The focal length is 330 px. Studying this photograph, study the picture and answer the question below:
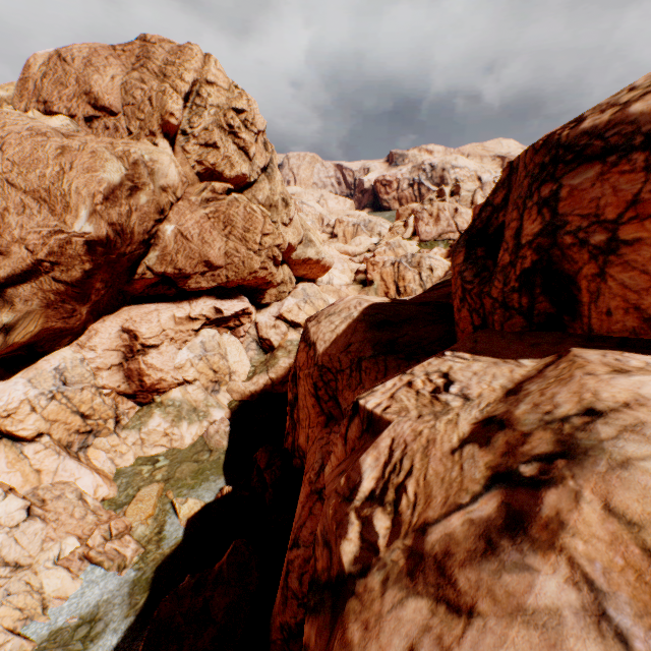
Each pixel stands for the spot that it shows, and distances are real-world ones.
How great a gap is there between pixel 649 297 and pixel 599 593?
6.19 m

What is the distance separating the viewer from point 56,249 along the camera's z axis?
2080 centimetres

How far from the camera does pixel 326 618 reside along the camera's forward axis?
4.85 metres

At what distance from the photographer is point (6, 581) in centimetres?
1750

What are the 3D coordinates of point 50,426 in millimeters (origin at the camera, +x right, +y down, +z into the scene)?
(-19997, 7356, 23656)

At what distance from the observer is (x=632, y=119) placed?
23.1 ft

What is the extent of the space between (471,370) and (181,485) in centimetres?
2458

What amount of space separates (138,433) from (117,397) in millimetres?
3725

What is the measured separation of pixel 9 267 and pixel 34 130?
9.38 m

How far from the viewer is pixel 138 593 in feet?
56.4

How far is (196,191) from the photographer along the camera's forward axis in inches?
1235

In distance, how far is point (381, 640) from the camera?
377 cm

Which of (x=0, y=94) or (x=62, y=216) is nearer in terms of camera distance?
(x=62, y=216)

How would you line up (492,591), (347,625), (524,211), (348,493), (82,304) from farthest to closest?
(82,304)
(524,211)
(348,493)
(347,625)
(492,591)

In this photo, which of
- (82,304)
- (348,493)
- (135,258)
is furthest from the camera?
(135,258)

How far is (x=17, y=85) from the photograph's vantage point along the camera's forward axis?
28.4 m

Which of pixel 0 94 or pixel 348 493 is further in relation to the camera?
pixel 0 94

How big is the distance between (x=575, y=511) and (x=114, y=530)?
80.5 feet

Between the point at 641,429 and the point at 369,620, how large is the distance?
4180 mm

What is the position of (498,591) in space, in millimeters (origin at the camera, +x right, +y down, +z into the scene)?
(1846, 2831, 3465)

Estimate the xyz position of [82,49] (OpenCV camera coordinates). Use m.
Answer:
(-21.98, -25.02, 29.48)

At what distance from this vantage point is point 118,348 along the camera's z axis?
28.0 metres

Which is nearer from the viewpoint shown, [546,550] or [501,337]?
[546,550]
